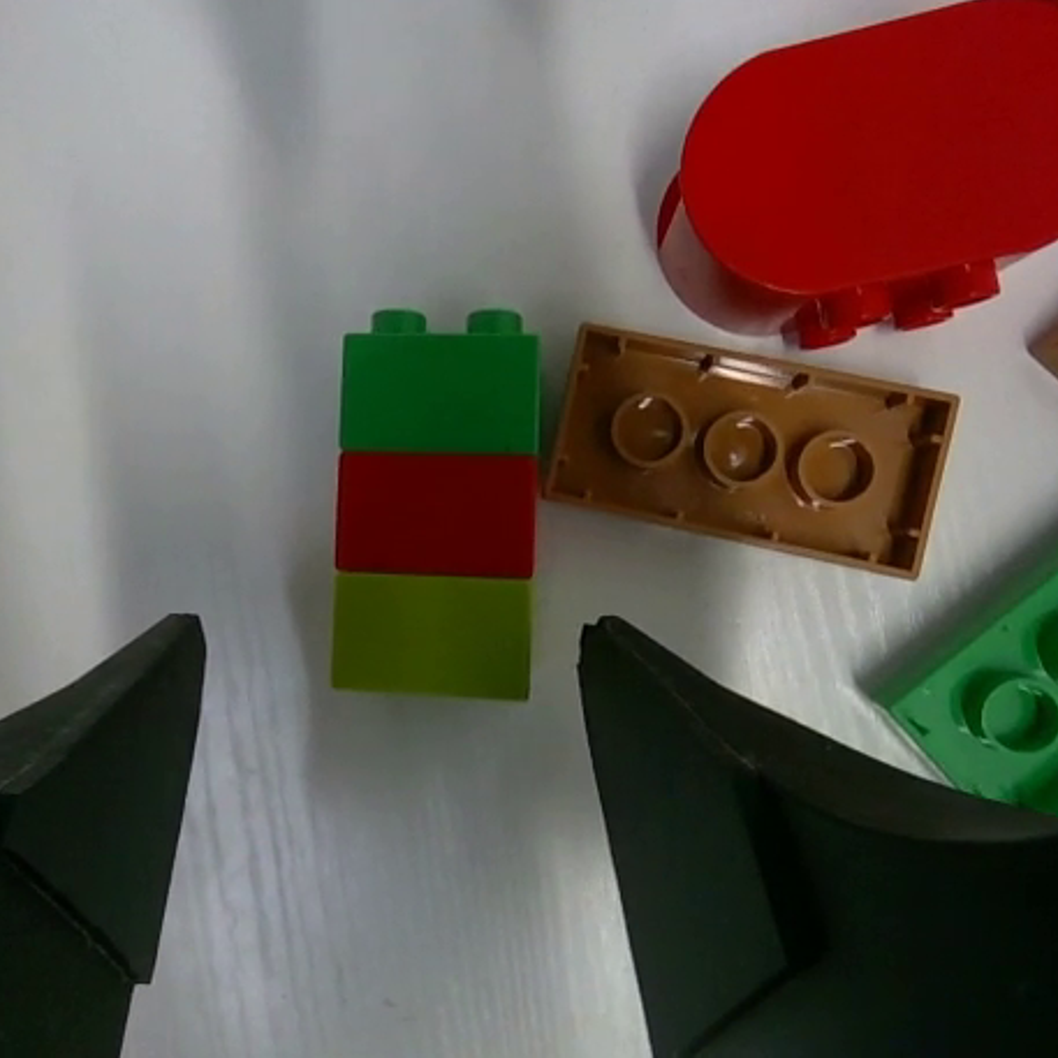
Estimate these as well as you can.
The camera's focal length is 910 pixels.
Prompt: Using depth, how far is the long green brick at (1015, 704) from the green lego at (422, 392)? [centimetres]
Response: 11.2 centimetres

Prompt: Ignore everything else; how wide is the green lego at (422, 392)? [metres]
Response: 0.019 metres

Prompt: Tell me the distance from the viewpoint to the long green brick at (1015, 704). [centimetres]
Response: 15.1 centimetres

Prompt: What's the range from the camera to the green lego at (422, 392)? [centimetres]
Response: 14.5 centimetres

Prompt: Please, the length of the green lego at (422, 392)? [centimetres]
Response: 3.1 centimetres

